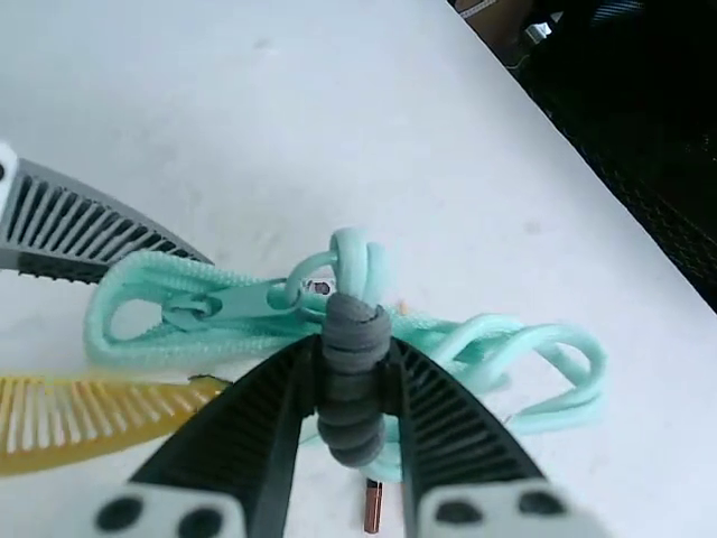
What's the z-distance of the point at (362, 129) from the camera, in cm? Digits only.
40.6

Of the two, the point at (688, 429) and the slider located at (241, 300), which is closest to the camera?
slider located at (241, 300)

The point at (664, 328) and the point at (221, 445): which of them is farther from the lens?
point at (664, 328)

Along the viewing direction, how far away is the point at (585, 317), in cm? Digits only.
40.8

